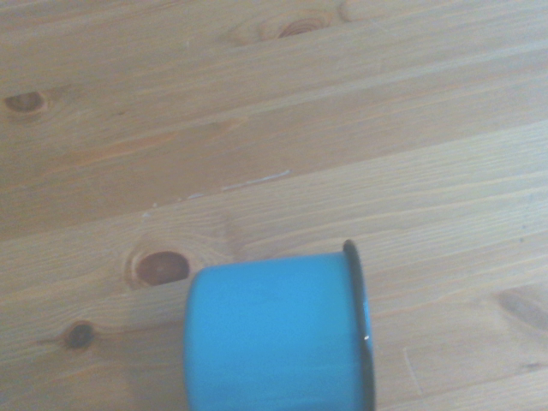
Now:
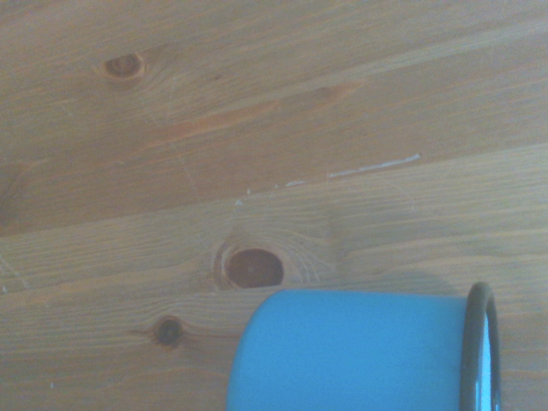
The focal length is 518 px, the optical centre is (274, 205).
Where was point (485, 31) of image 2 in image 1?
[325, 87]
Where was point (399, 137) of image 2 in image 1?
[274, 158]
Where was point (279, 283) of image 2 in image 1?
[186, 277]
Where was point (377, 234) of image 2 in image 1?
[263, 230]
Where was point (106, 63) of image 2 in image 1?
[6, 99]
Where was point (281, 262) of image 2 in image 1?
[187, 260]
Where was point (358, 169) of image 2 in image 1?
[245, 183]
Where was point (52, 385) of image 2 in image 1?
out of view
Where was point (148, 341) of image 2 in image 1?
[59, 346]
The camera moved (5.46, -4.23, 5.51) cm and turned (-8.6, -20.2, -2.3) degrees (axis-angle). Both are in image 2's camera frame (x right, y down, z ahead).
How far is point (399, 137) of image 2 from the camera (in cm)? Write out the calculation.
Same point in image 1: (274, 158)
Lens distortion: small
Corrected for the turn = (274, 158) rotated by (8.6, 20.2, 2.3) degrees = (471, 75)
Shift in x = 471 - 399 = 72 px
Pixels from centre = 471 - 274 = 197 px
Depth = (focal length × move right - pixels from centre × move ahead) / shift = (518 × 5.46 - 197 × 5.51) / 72 = (2828.28 - 1085.47) / 72 = 1742.81 / 72 = 24.2 cm
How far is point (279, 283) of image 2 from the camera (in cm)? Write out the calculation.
Same point in image 1: (186, 277)
Lens distortion: small
Corrected for the turn = (186, 277) rotated by (8.6, 20.2, 2.3) degrees = (370, 198)
Shift in x = 370 - 279 = 91 px
Pixels from centre = 370 - 274 = 96 px
Depth = (focal length × move right - pixels from centre × move ahead) / shift = (518 × 5.46 - 96 × 5.51) / 91 = (2828.28 - 528.96) / 91 = 2299.32 / 91 = 25.3 cm
